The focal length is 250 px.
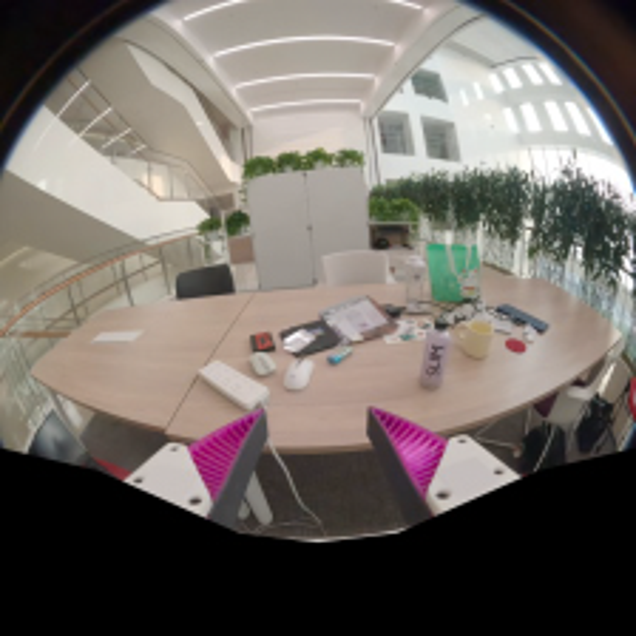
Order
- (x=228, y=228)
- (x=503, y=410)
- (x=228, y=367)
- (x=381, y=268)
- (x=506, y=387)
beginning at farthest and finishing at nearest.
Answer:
1. (x=228, y=228)
2. (x=381, y=268)
3. (x=228, y=367)
4. (x=506, y=387)
5. (x=503, y=410)

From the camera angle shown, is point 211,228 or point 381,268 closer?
point 381,268

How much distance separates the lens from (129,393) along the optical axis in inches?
22.62

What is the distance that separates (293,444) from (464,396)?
407mm

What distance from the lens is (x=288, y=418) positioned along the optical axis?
1.669 feet

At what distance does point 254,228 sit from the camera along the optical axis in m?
3.10

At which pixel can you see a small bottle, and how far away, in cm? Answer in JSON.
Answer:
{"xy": [435, 353], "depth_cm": 50.4}

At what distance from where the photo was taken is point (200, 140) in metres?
4.35

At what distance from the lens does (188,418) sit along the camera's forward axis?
1.646 ft

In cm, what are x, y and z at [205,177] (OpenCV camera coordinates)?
(-319.3, -390.7, 561.5)

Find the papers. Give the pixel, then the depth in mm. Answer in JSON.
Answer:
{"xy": [359, 319], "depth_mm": 898}

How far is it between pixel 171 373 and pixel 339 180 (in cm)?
306.6

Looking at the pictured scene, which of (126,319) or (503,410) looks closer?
(503,410)

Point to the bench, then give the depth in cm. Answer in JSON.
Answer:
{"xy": [171, 364], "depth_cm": 72.8}

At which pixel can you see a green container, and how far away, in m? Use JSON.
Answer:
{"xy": [455, 273], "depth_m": 0.978}

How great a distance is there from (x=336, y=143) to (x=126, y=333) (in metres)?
7.99

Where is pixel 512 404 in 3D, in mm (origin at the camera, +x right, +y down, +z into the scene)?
(464, 212, 427)

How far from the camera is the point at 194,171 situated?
16.879ft

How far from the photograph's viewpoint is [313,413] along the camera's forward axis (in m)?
0.52

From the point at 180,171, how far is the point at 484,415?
6.62 meters

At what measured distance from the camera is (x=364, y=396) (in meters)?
0.56
